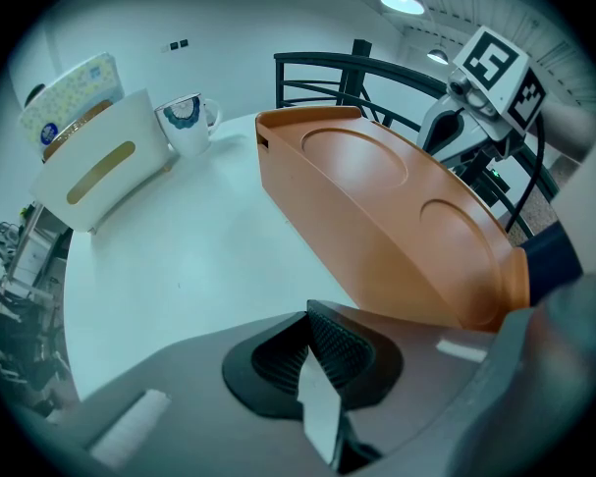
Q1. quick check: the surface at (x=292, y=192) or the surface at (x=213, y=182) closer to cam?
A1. The surface at (x=292, y=192)

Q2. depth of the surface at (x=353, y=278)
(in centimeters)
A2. Approx. 10.0 centimeters

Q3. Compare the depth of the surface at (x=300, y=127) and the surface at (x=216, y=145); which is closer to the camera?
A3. The surface at (x=300, y=127)

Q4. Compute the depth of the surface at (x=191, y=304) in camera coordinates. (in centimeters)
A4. Approx. 10.8 centimeters

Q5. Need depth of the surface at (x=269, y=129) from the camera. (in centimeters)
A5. Approx. 10.1 centimeters

